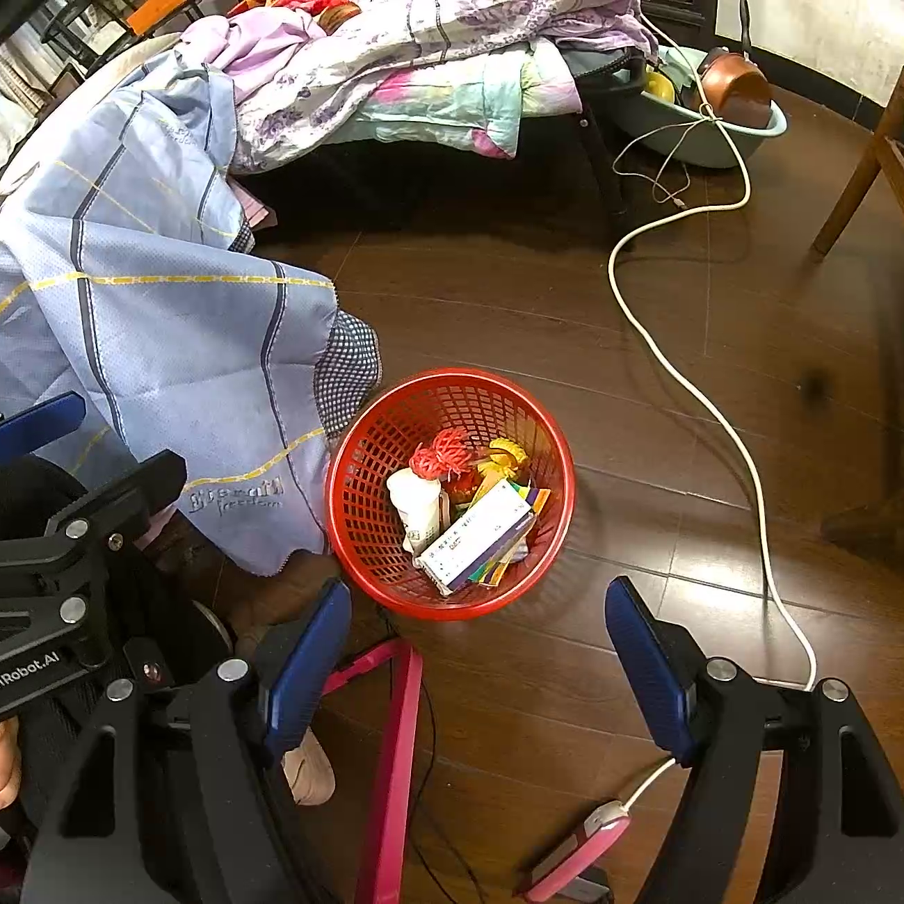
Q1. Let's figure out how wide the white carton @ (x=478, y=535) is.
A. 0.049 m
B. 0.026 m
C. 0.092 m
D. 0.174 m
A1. A

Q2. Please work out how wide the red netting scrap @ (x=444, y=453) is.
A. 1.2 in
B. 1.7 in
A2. B

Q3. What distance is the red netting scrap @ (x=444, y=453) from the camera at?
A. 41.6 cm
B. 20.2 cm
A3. A

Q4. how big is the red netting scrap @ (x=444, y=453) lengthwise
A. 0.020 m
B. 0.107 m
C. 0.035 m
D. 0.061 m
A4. D

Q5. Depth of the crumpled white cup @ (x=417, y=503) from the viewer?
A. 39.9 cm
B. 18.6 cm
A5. A

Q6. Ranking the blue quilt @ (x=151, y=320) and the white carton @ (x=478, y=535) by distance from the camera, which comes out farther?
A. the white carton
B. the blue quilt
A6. A

